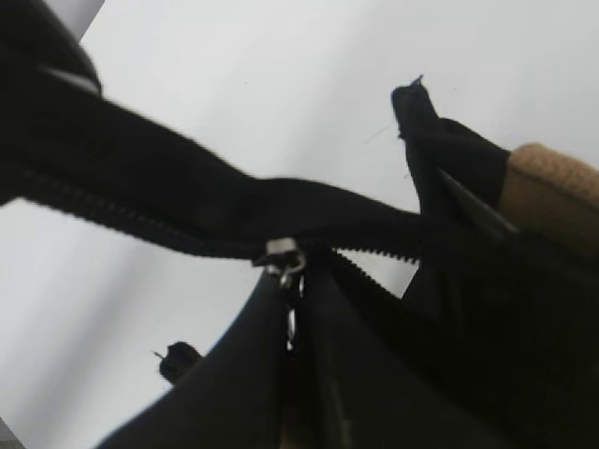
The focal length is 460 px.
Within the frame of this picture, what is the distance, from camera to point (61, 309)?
407 mm

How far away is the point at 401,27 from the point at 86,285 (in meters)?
0.338

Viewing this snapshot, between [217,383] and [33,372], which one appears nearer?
[217,383]

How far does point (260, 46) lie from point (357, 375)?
380 millimetres

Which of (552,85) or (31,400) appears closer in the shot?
(552,85)

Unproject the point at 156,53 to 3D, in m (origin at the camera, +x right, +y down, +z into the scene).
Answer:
(-0.147, -0.156, 0.470)

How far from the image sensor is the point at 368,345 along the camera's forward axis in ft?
0.267

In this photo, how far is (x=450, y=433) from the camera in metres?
0.056

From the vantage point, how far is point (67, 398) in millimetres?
369

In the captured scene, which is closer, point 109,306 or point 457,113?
point 457,113

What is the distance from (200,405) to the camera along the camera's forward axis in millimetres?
64

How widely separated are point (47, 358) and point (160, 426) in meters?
0.402

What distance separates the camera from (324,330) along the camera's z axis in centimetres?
8.6

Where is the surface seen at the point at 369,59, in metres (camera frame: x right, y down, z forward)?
(0.052, -0.114, 0.353)

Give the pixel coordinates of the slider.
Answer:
(283, 253)

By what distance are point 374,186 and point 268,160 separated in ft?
0.305

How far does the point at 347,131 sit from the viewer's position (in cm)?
33.9

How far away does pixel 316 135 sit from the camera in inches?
13.78
